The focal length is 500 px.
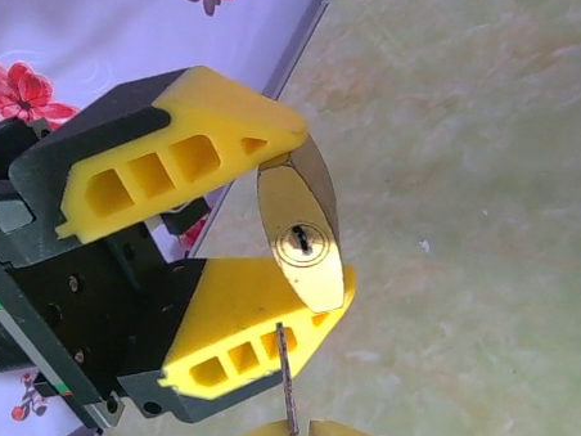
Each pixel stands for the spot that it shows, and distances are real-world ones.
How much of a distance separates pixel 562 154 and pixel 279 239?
0.812 ft

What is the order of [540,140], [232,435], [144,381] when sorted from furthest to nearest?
[232,435], [540,140], [144,381]

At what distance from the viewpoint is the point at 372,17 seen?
1.817 feet

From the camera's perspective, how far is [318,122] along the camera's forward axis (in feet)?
1.735

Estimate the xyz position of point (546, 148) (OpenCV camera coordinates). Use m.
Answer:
(0.162, -0.044, 0.317)

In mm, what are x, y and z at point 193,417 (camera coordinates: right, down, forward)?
(-30, 63, 153)

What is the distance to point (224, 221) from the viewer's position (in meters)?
0.576

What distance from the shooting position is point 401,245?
366 millimetres

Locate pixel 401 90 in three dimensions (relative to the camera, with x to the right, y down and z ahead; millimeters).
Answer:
(99, -113, 453)

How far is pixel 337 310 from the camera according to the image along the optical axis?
0.487 feet

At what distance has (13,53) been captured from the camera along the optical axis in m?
0.550

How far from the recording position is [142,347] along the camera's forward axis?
15.9 centimetres

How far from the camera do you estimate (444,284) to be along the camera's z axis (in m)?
0.322

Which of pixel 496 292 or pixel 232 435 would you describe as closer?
pixel 496 292

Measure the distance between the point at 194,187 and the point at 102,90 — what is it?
53.9 centimetres

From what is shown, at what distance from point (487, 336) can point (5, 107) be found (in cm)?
53.5

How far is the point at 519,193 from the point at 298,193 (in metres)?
0.236

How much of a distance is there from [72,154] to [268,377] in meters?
0.086

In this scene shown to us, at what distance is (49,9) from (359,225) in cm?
42.6

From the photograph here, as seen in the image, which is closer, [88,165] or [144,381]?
[88,165]

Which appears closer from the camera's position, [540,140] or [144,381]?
[144,381]

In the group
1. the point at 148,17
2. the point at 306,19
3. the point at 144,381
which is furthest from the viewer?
the point at 306,19

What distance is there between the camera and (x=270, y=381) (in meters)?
0.155
